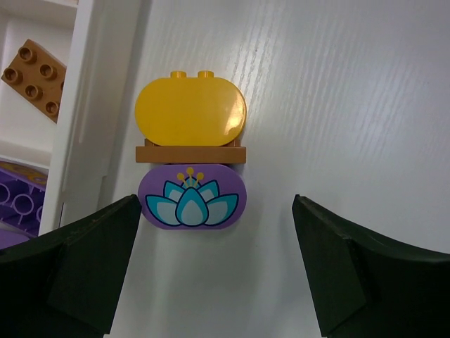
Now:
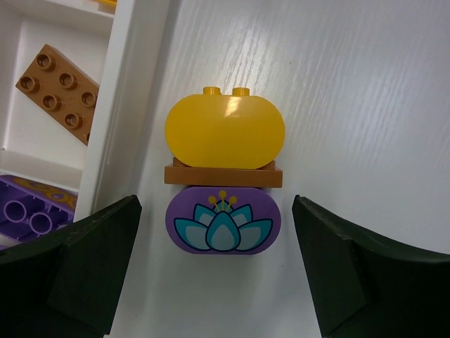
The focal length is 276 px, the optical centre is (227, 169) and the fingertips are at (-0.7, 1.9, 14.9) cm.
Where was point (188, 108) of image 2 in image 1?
[155, 91]
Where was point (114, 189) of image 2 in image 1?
[91, 169]
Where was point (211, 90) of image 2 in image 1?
[178, 74]
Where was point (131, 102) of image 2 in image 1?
[102, 90]
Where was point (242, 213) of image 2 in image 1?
[209, 188]
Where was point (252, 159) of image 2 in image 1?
[216, 137]
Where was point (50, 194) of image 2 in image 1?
[33, 177]
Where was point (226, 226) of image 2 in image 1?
[194, 201]
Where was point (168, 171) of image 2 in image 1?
[139, 150]
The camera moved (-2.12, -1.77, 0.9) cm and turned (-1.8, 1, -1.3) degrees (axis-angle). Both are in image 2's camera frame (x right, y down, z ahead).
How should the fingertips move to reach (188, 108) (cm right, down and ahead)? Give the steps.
Same point in image 1: (155, 91)
Lens distortion: small
Without the rotation = (155, 91) rotated by (1.8, -1, 1.3) degrees = (151, 79)
Parallax in x = 151 - 188 = -37 px
Pixels from centre = 151 - 227 = -76 px
Depth = (focal length * move right - pixels from centre * move ahead) / parallax = (276 * (-2.12) - (-76) * 0.9) / (-37) = (-585.12 - (-68.4)) / (-37) = -516.72 / (-37) = 14.0 cm
Right of the camera = (x - centre x) * depth / focal length = (188 - 227) * 14.0 / 276 = -2.0 cm
Down from the camera = (y - centre y) * depth / focal length = (108 - 169) * 14.0 / 276 = -3.1 cm
Offset = (right, down, depth) - fingertips = (-2.0, -3.1, 14.0) - (-0.7, 1.9, 14.9) = (-1.3, -5.0, -0.9) cm
Would closing now pinch that exact spot? no
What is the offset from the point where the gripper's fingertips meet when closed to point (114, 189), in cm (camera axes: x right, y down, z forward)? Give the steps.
Same point in image 1: (91, 169)
Lens distortion: small
Without the rotation = (91, 169) rotated by (1.8, -1, 1.3) degrees = (85, 157)
Parallax in y = 157 - 189 = -32 px
Pixels from centre = 157 - 169 = -12 px
Depth = (focal length * move down - pixels from centre * move ahead) / parallax = (276 * (-1.77) - (-12) * 0.9) / (-32) = (-488.52 - (-10.8)) / (-32) = -477.72 / (-32) = 14.9 cm
Right of the camera = (x - centre x) * depth / focal length = (114 - 227) * 14.9 / 276 = -6.1 cm
Down from the camera = (y - centre y) * depth / focal length = (189 - 169) * 14.9 / 276 = 1.1 cm
Offset = (right, down, depth) - fingertips = (-6.1, 1.1, 14.9) - (-0.7, 1.9, 14.9) = (-5.4, -0.8, 0.0) cm
Would closing now pinch that exact spot? no
